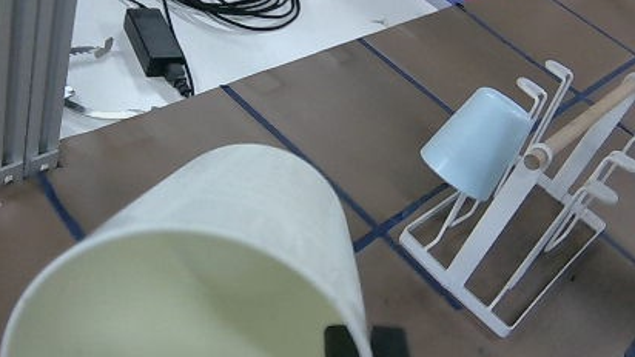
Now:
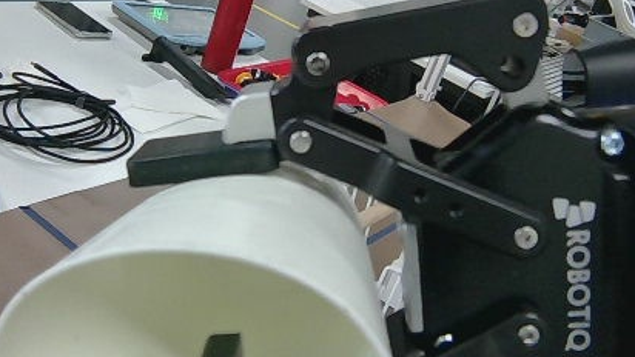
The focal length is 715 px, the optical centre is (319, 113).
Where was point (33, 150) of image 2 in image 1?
[211, 16]
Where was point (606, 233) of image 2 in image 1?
moved
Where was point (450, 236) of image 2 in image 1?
moved
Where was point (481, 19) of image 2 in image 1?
moved
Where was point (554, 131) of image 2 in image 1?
moved
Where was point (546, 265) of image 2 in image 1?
moved
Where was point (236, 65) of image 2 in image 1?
out of view
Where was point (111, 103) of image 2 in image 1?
out of view
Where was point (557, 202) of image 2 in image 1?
moved
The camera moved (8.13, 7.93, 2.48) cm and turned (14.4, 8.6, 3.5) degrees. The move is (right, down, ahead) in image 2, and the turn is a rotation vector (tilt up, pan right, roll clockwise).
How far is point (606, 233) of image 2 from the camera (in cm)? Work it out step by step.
Same point in image 1: it moved, so can't triangulate
Depth by eye ≈ 17.2 cm
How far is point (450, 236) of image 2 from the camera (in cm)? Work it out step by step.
Same point in image 1: it moved, so can't triangulate
Depth by eye ≈ 17.4 cm
